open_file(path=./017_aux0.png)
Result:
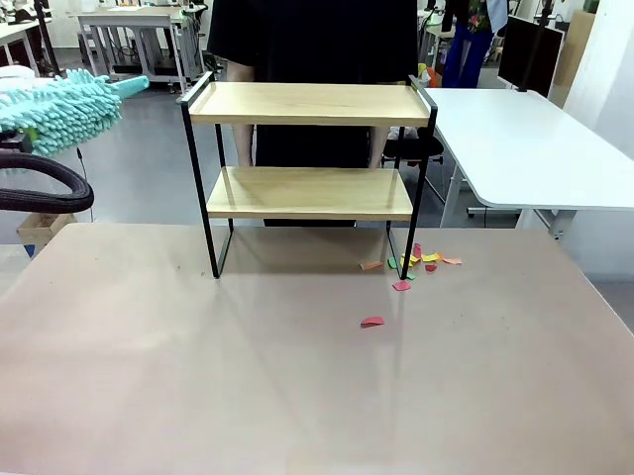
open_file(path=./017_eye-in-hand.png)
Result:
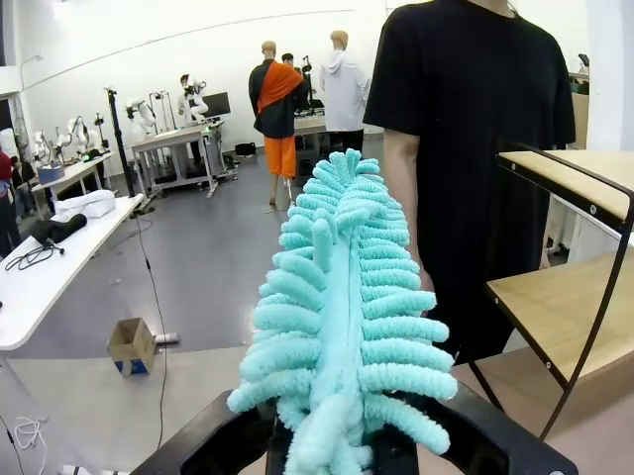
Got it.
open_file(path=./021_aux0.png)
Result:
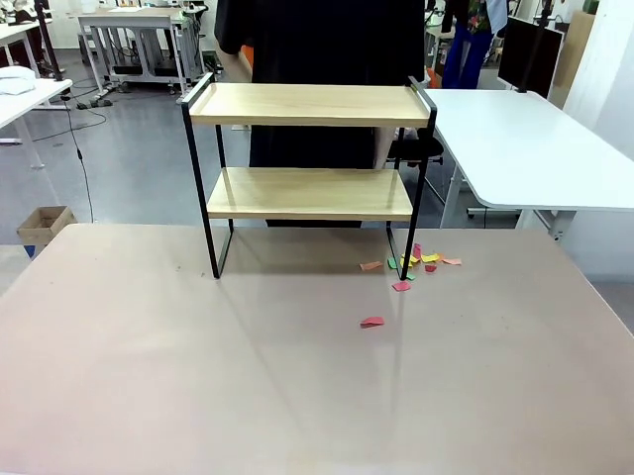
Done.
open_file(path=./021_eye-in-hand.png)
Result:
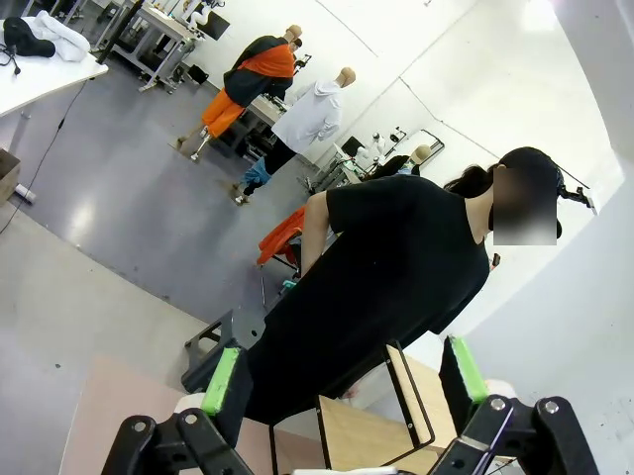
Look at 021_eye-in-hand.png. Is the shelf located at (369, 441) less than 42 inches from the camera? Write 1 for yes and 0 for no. 1
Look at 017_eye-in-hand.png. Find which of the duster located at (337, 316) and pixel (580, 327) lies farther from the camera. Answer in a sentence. Of the two, the duster located at (337, 316) and pixel (580, 327), the farther is pixel (580, 327).
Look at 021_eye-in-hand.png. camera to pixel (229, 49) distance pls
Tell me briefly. The z-distance from the camera to pixel (229, 49) is 200.1 inches.
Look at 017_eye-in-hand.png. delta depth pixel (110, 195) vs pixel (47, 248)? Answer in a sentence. Behind pixel (47, 248), at a greater camera distance, sits pixel (110, 195), by 12.7 inches.
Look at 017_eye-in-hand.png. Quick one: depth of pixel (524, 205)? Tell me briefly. The camera sees pixel (524, 205) at a depth of 25.9 inches.
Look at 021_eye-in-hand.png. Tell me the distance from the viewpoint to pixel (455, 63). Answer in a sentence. The estimated depth of pixel (455, 63) from the camera is 209.5 inches.
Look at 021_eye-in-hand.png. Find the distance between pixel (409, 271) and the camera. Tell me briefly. Pixel (409, 271) has a depth from the camera of 32.8 inches.
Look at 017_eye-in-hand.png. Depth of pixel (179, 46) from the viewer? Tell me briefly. By my estimate, pixel (179, 46) is 193.7 inches from the camera.
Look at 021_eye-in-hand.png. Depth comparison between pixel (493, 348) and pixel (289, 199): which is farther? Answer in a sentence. Of pixel (493, 348) and pixel (289, 199), the more distant from the viewpoint is pixel (289, 199).
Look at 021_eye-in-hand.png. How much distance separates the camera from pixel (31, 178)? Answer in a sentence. Seen from the camera, pixel (31, 178) lies at a depth of 64.8 inches.
